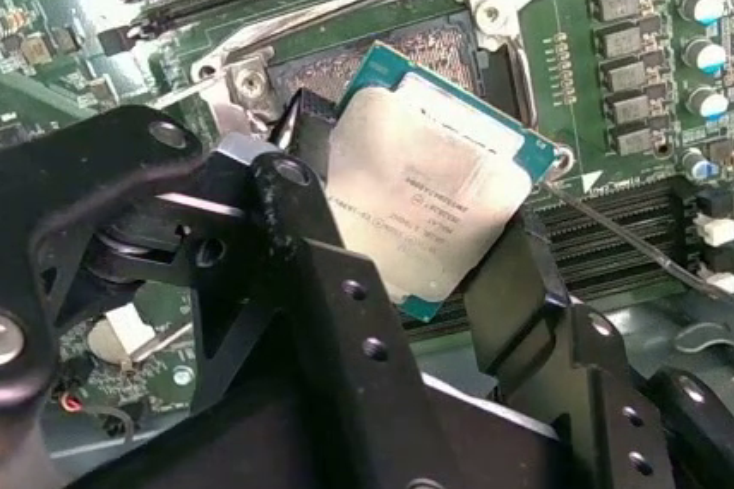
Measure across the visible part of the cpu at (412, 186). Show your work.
Real size ≈ 4.3 cm
Endpoints: (331, 138), (496, 237)
Apparent size = √((496 − 331)² + (237 − 138)²) = 192 px
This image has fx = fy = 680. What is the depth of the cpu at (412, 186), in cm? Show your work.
Depth = focal length × real size / apparent size = 680 × 4.3 / 192 = 15.2 cm
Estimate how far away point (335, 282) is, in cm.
8.9
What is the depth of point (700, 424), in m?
0.11
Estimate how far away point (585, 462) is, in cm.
8.7
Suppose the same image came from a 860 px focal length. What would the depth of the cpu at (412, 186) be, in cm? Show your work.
Depth = focal length × real size / apparent size = 860 × 4.3 / 192 = 19.3 cm
